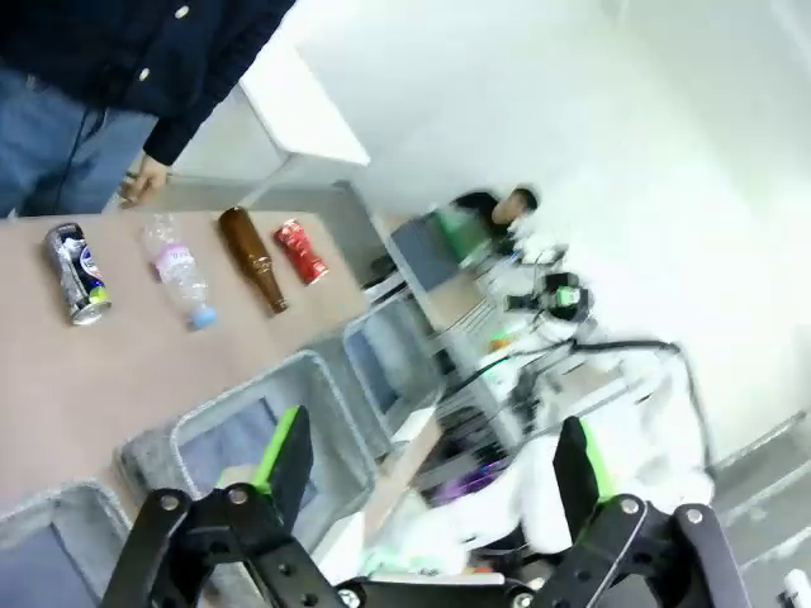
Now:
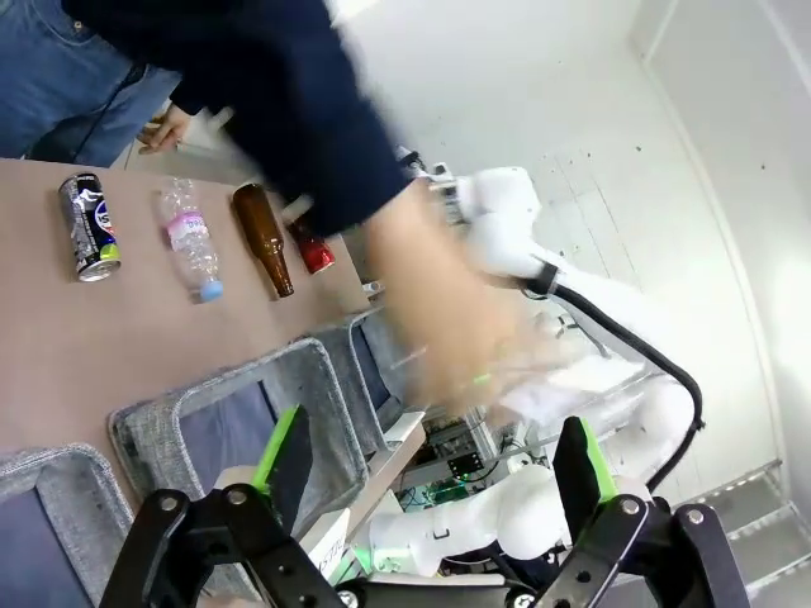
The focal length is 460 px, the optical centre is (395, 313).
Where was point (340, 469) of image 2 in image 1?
[350, 474]
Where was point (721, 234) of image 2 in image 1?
[717, 191]
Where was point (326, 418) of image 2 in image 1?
[331, 426]
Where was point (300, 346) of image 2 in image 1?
[296, 359]
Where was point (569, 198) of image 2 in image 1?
[561, 175]
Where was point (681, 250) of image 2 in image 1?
[679, 212]
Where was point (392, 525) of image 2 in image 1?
[415, 523]
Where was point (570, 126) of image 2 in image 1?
[553, 103]
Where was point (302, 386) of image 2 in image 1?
[303, 398]
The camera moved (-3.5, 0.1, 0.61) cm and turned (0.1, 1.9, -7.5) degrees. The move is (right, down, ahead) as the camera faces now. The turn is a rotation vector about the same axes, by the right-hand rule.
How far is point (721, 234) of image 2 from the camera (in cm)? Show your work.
In image 1: (717, 191)
Lens distortion: too large to triangulate
Depth by eye: about 197.5 cm
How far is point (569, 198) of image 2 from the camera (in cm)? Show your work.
In image 1: (561, 175)
Lens distortion: too large to triangulate
Depth by eye: about 239.2 cm
